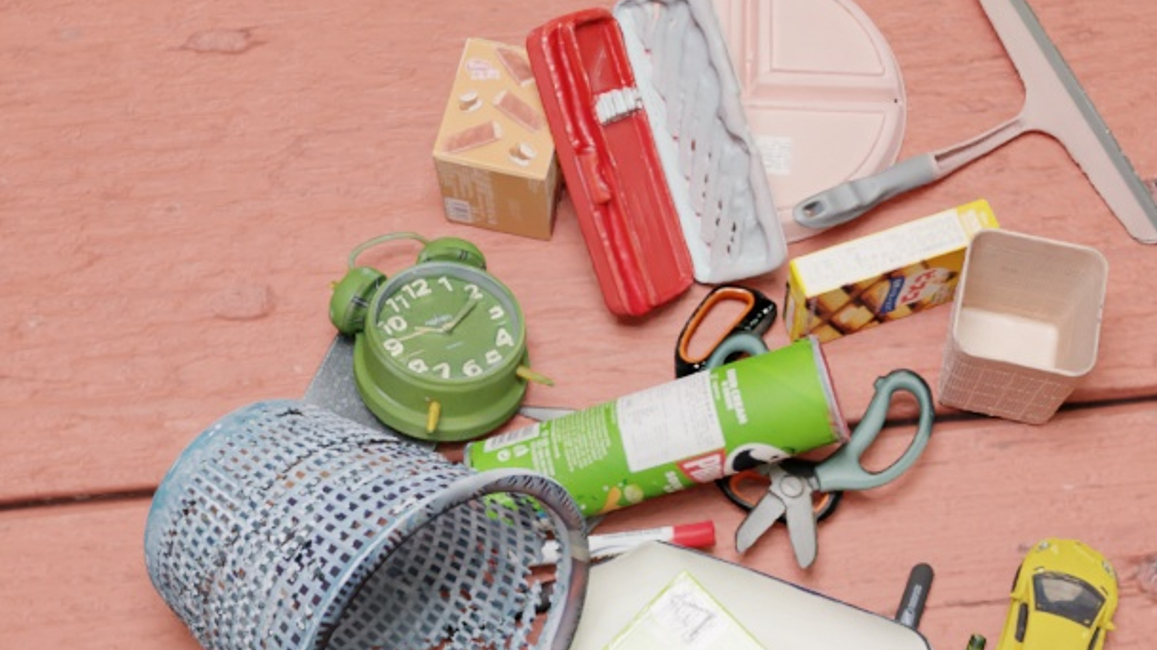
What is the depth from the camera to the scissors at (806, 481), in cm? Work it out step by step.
Opposite edges: (743, 334), (743, 554)
Real size across the view: about 14.3 cm
Apparent size = 554 - 334 = 220 px
Focal length: about 1740 px
Depth = focal length * real size / apparent size = 1740 * 14.3 / 220 = 113.1 cm
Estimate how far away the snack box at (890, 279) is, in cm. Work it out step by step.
Opposite edges: (785, 295), (997, 227)
Real size across the view: about 14.8 cm
Apparent size = sqrt((997 - 785)^2 + (295 - 227)^2) = 223 px
Depth = focal length * real size / apparent size = 1740 * 14.8 / 223 = 115.5 cm
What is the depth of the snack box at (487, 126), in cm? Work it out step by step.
Opposite edges: (495, 40), (495, 231)
Real size across the view: about 13.0 cm
Apparent size = 231 - 40 = 191 px
Depth = focal length * real size / apparent size = 1740 * 13.0 / 191 = 118.4 cm
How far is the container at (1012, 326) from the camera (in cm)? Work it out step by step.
Opposite edges: (1043, 238), (1007, 419)
Real size across the view: about 12.1 cm
Apparent size = sqrt((1043 - 1007)^2 + (419 - 238)^2) = 185 px
Depth = focal length * real size / apparent size = 1740 * 12.1 / 185 = 113.8 cm
